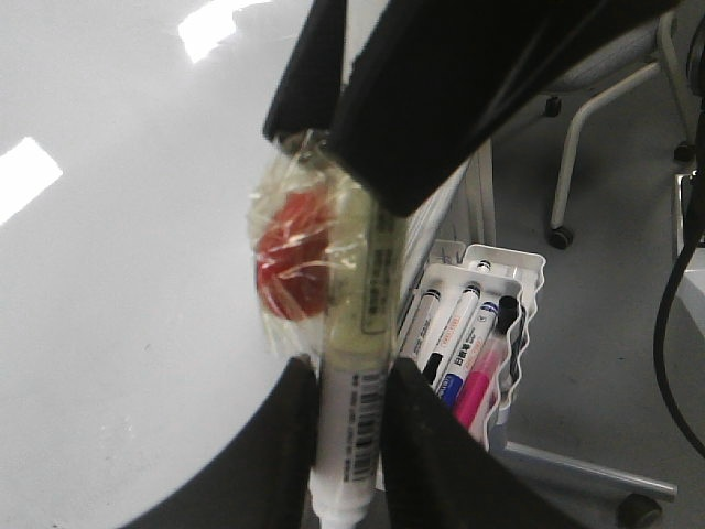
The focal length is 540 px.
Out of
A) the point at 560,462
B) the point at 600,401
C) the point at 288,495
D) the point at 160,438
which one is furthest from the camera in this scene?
the point at 600,401

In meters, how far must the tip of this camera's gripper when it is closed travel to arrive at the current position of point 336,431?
0.013

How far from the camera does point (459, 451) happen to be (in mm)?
79

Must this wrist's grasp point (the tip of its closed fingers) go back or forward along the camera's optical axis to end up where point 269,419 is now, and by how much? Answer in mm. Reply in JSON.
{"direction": "back", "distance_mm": 31}

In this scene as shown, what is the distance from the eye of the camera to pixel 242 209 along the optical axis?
0.274 metres

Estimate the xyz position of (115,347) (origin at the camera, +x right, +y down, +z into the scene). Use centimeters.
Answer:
(-9.3, 4.1, 21.5)

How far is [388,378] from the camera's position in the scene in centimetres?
10.2

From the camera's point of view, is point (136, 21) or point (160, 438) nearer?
point (160, 438)

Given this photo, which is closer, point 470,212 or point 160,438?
point 160,438

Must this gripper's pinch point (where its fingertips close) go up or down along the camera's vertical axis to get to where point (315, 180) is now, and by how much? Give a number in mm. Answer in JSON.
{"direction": "up", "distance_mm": 45}

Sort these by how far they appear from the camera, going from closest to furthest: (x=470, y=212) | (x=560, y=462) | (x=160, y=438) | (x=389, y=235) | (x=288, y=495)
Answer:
(x=288, y=495)
(x=389, y=235)
(x=160, y=438)
(x=470, y=212)
(x=560, y=462)

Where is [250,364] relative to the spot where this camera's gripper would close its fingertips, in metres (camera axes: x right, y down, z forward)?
(-0.044, 0.020, 0.121)

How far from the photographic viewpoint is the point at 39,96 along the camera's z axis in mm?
250

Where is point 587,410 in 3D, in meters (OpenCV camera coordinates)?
(0.525, 0.376, 1.226)

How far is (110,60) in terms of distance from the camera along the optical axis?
0.914 ft

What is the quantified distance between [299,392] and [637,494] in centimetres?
116.8

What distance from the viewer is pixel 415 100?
0.077 m

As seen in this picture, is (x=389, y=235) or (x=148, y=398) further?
(x=148, y=398)

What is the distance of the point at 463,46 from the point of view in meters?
0.075

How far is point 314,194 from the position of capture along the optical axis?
0.345 feet

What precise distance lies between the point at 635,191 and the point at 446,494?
6.214 ft

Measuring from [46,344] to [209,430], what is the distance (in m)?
0.069

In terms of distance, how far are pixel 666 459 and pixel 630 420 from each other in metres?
0.099

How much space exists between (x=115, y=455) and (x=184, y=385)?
0.114 feet

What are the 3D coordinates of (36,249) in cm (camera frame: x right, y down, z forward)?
(-12.6, 0.3, 21.8)

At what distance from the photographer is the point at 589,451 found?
115.9 centimetres
